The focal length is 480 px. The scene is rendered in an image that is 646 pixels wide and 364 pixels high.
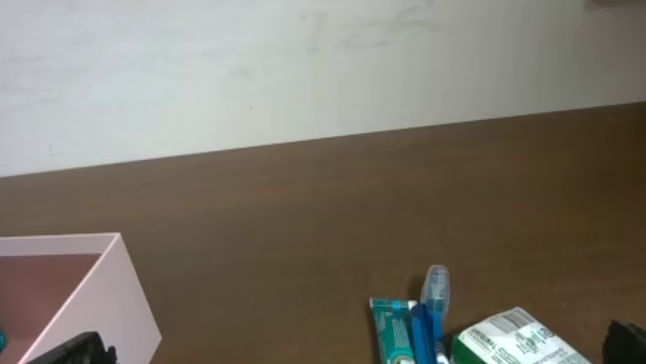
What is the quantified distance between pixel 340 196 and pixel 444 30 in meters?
0.244

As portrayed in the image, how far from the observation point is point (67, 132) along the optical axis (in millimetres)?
615

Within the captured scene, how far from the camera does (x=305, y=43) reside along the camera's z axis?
57.1 cm

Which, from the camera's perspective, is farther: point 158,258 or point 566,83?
point 566,83

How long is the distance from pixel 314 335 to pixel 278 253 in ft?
0.344

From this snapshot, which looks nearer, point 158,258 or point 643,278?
point 643,278

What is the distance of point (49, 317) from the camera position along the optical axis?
1.158 feet

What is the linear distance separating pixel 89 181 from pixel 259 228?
0.894ft

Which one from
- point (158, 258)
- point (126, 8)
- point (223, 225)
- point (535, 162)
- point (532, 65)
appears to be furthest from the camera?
point (532, 65)

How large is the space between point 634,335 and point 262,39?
21.23 inches

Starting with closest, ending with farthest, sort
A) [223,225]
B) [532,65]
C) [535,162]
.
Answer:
[223,225] < [535,162] < [532,65]

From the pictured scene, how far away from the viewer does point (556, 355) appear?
0.255 m

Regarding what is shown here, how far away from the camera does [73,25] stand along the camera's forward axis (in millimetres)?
554

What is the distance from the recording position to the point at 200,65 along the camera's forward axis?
0.580 metres

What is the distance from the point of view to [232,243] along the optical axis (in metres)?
0.444

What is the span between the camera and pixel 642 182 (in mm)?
450

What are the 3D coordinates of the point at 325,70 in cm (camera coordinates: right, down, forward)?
(0.4, -13.6, 58.7)

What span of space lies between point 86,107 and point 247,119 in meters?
0.198

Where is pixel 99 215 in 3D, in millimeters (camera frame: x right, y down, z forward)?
(-239, 36, 520)

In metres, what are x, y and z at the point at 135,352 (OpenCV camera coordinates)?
(-0.119, 0.109, 0.307)

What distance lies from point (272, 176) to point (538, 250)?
296mm

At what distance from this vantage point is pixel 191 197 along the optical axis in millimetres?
530

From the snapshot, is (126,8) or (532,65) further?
(532,65)
